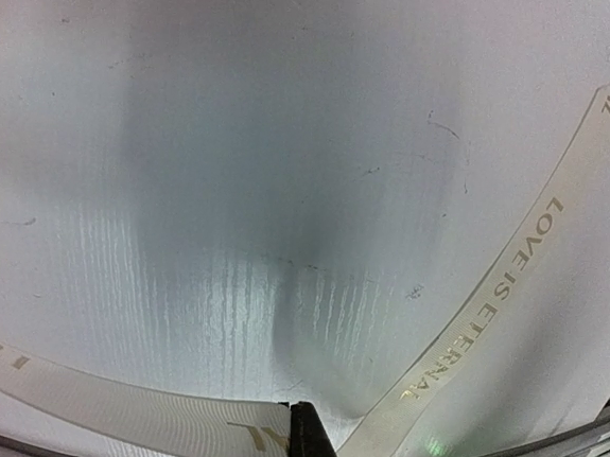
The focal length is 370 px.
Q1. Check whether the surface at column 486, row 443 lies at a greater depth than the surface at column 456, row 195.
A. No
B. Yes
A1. B

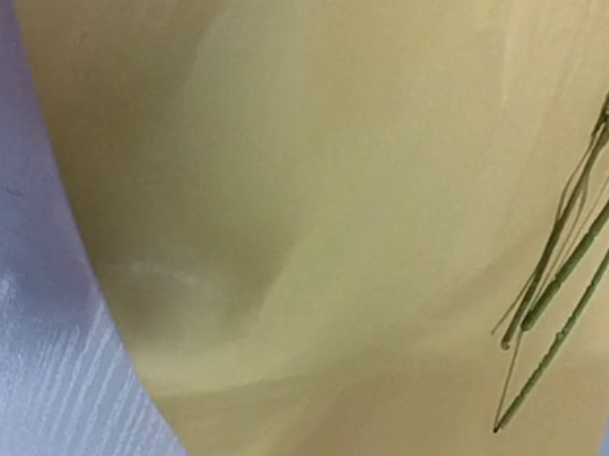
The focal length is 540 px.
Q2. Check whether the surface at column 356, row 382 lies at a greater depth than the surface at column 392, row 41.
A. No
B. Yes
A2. B

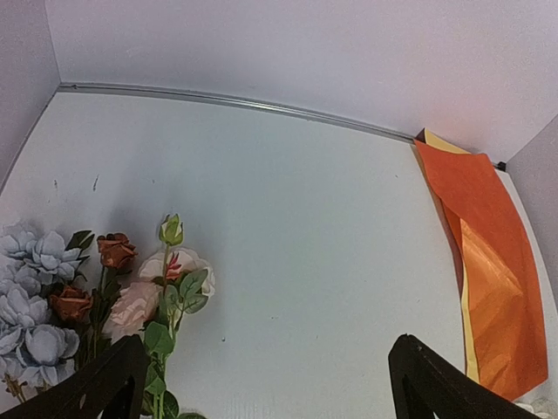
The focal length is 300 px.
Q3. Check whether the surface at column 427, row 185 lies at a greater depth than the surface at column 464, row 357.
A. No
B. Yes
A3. B

